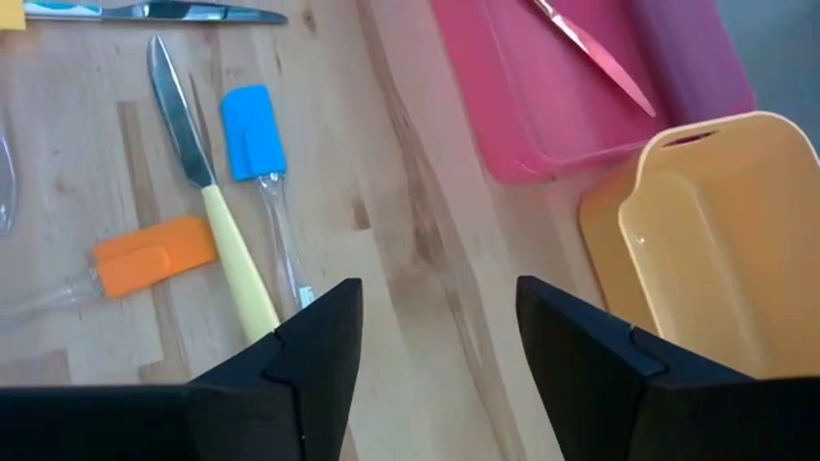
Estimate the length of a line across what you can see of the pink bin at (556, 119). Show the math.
True size ≈ 19.7 cm
Edge pixels: (462, 95), (723, 28)
Apparent size = √((723 - 462)² + (95 - 28)²) = 269 px
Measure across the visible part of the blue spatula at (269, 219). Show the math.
True size ≈ 14.0 cm
Edge pixels: (243, 87), (287, 307)
Apparent size = √((287 - 243)² + (307 - 87)²) = 224 px
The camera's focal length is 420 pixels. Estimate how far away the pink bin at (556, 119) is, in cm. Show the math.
Depth = focal length · true size / apparent size = 420 · 19.7 / 269 = 30.8 cm
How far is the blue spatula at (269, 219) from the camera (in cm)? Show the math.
Depth = focal length · true size / apparent size = 420 · 14.0 / 224 = 26.2 cm
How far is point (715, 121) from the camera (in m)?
0.252
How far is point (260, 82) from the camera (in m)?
0.271
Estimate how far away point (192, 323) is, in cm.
23.2
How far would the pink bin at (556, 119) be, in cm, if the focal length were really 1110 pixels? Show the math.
Depth = focal length · true size / apparent size = 1110 · 19.7 / 269 = 81.3 cm
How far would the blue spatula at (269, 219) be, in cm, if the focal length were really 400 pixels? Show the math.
Depth = focal length · true size / apparent size = 400 · 14.0 / 224 = 25.0 cm
